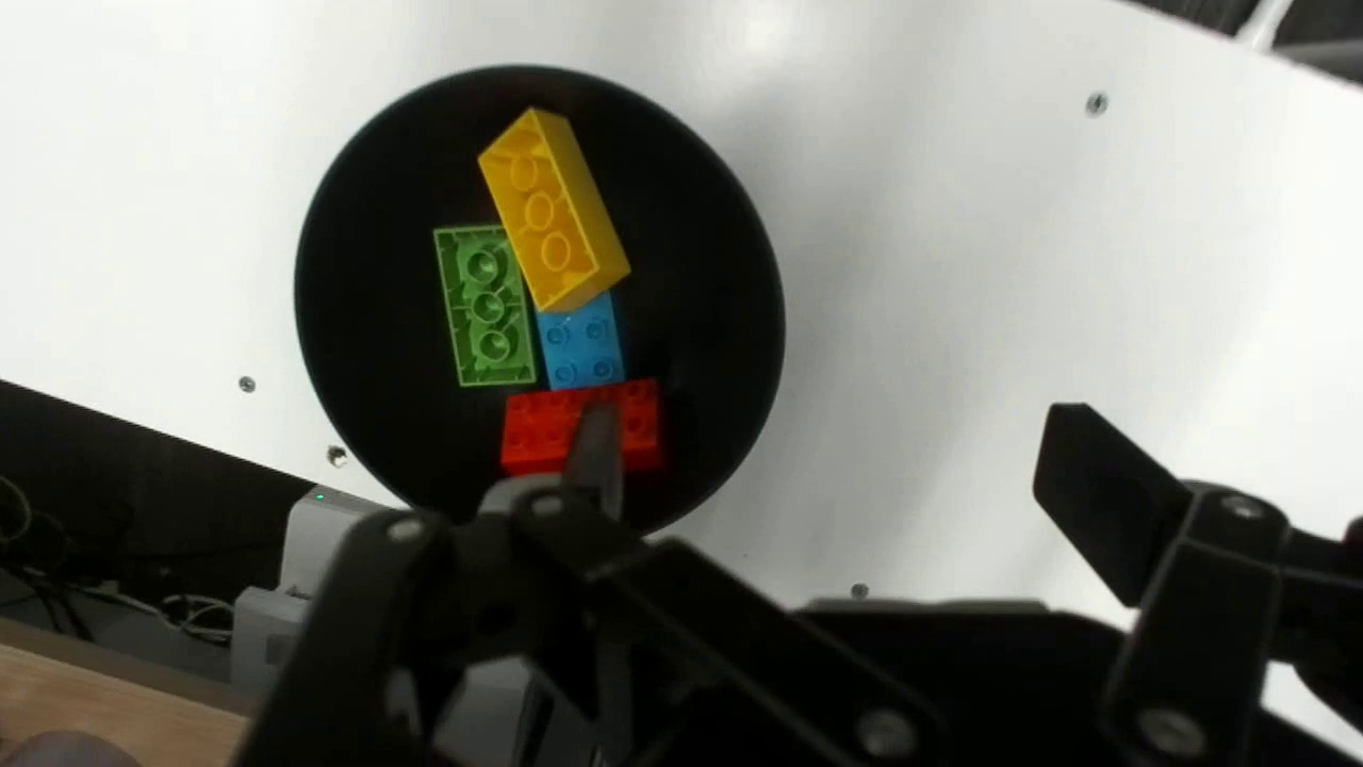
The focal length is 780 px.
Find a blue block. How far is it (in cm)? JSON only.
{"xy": [580, 347], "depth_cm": 31.1}
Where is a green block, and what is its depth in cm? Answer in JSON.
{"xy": [487, 306], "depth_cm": 31.1}
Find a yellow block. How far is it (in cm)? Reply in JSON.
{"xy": [559, 213], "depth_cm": 26.6}
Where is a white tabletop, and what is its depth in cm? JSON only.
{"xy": [916, 265], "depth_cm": 31.3}
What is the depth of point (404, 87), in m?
0.307
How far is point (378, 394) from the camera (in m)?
0.300
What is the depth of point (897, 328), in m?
0.322
